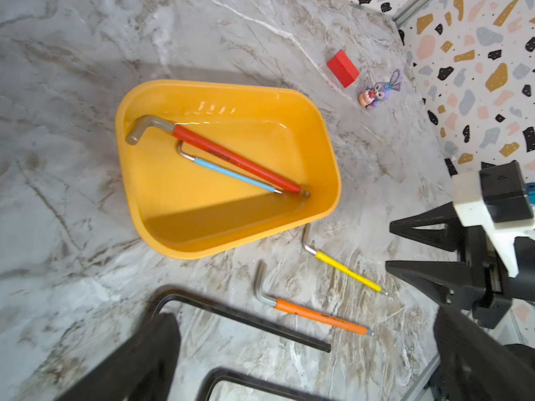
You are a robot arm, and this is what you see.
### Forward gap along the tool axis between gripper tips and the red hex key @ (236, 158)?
0.241 metres.

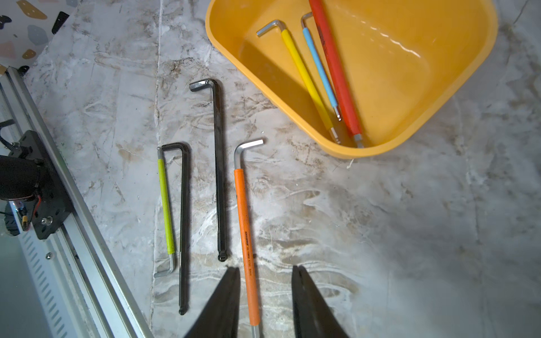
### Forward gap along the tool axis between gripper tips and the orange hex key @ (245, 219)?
0.109 metres.

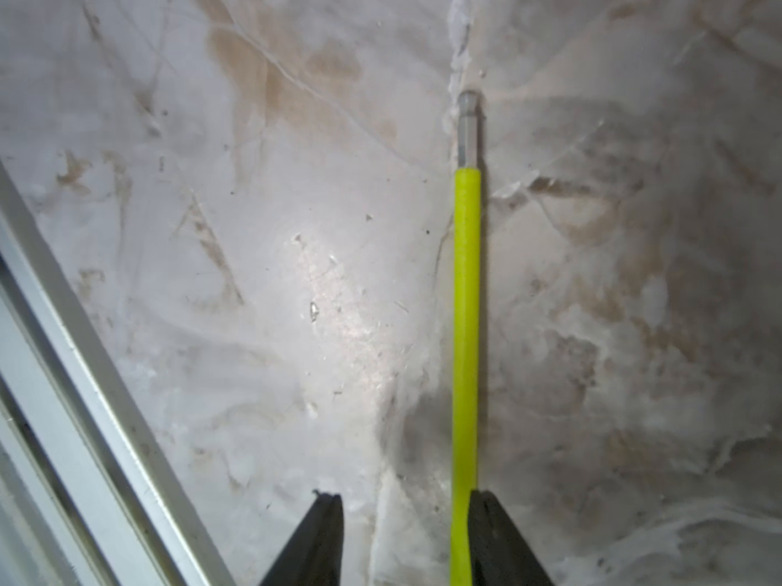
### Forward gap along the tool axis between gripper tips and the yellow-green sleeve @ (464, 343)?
0.026 metres.

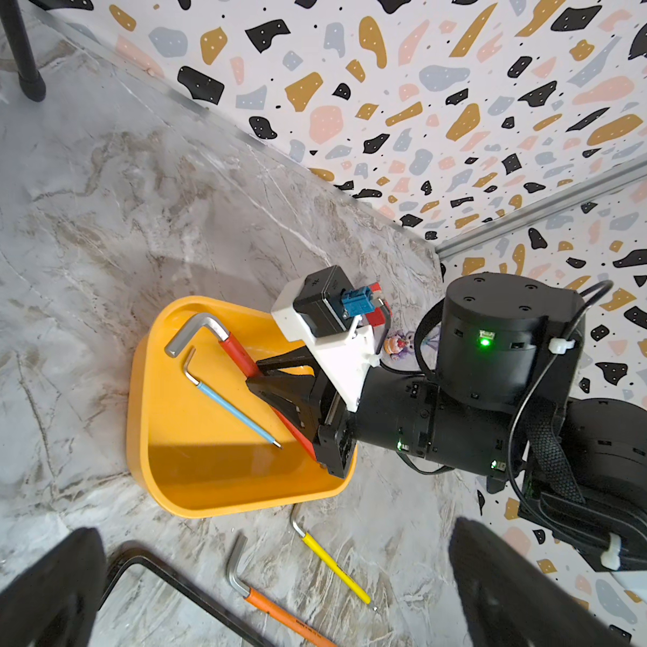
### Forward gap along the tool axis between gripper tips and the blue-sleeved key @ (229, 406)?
0.235 metres.

